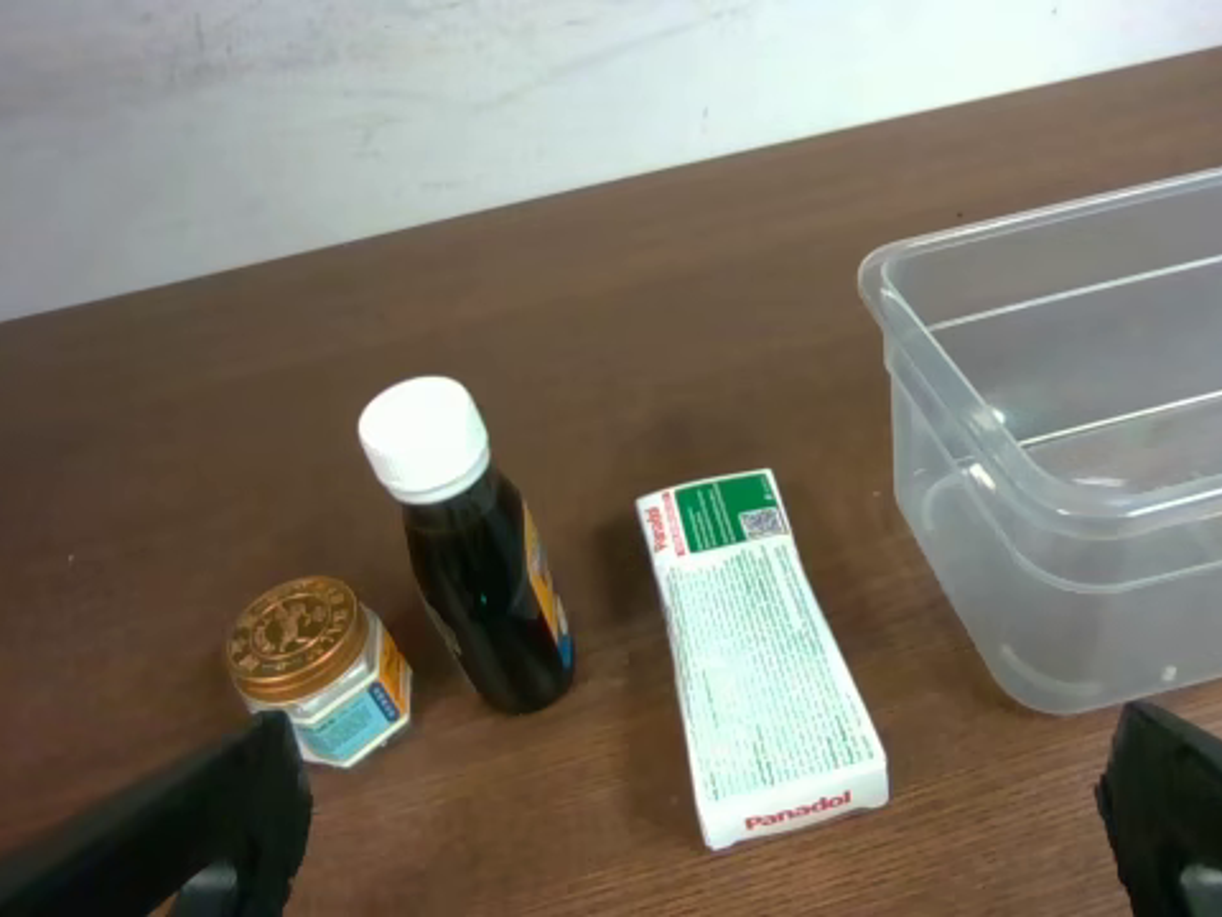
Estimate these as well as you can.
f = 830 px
would the bottle at x=492, y=599 be more than 3 inches across
no

